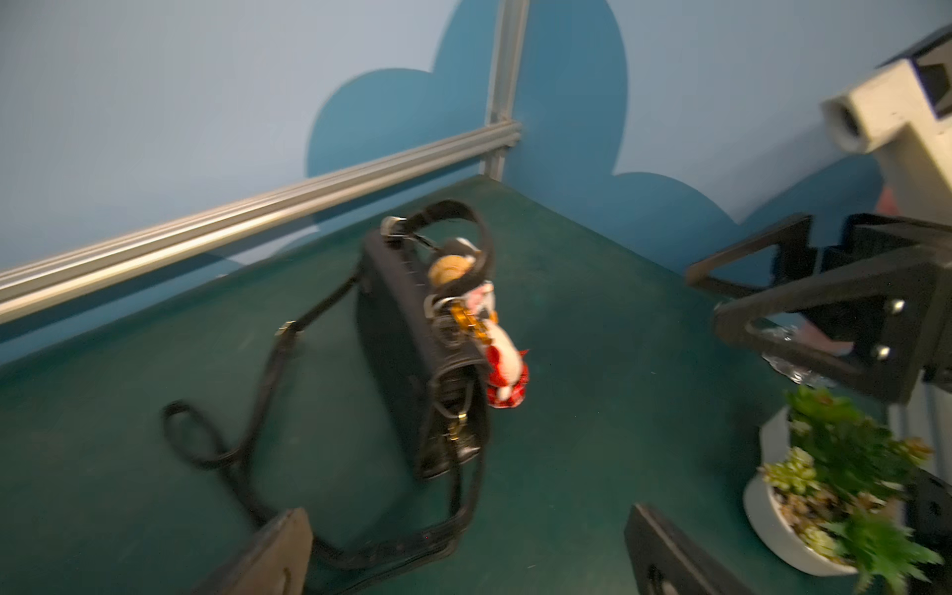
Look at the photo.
How far apart sideways are the gripper tips and the long thin black strap @ 428,546, and in what direction? Use a full sentence.
Lining my fingers up with the long thin black strap @ 428,546 takes a sideways move of 32 mm to the left.
Would the hand remain short of the long thin black strap @ 428,546 following a 100 mm forward move along its axis?
No
